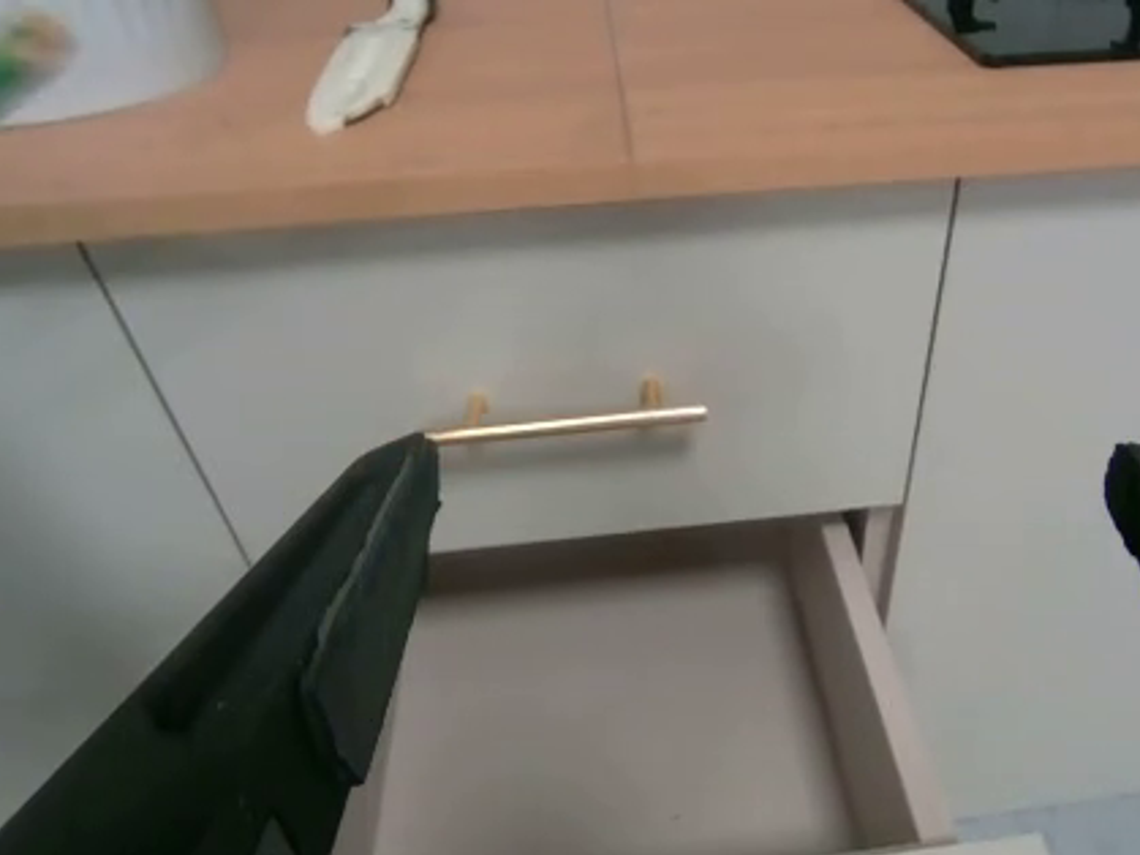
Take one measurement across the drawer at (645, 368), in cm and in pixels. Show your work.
Actual span ~ 32.7 cm
Opposite edges: (173, 406), (925, 347)
Apparent span = sqrt((925 - 173)**2 + (406 - 347)**2) = 754 px
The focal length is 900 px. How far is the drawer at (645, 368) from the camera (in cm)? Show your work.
Depth = focal length * actual span / apparent span = 900 * 32.7 / 754 = 39.0 cm
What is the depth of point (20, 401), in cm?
37.7
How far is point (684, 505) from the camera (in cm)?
45.3
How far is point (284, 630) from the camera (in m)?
0.09
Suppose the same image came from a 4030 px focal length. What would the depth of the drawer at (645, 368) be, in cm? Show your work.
Depth = focal length * actual span / apparent span = 4030 * 32.7 / 754 = 174.8 cm
